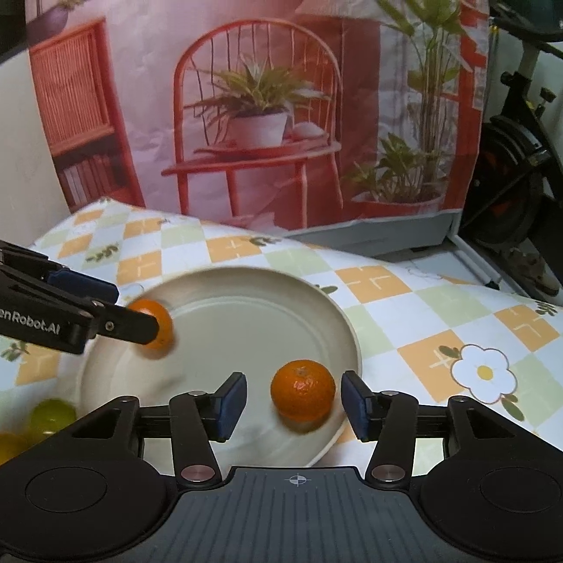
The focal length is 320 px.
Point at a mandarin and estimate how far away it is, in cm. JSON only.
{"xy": [302, 388], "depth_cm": 17.6}
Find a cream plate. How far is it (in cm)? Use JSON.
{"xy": [249, 321], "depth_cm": 25.1}
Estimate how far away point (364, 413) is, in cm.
9.7
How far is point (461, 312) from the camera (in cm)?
25.8
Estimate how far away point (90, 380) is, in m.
0.193
